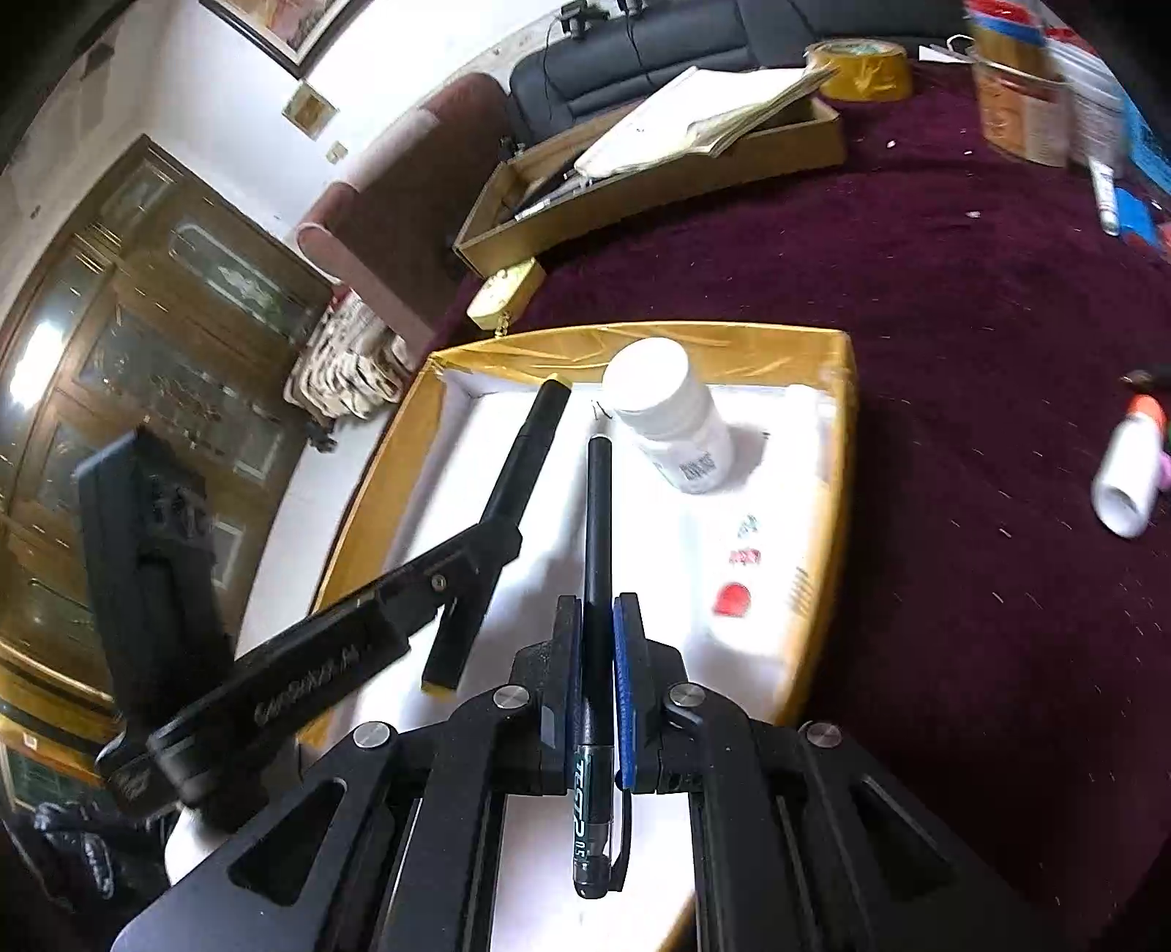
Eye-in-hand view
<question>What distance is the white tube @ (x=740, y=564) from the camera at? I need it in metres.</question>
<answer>0.131 metres</answer>
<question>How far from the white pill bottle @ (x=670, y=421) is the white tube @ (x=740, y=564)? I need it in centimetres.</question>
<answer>4.9 centimetres</answer>
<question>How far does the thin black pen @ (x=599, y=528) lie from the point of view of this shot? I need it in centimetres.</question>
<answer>13.8 centimetres</answer>
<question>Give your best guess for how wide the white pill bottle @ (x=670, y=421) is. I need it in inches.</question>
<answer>1.2 inches</answer>
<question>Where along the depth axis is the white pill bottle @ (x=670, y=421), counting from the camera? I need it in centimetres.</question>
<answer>13.9 centimetres</answer>
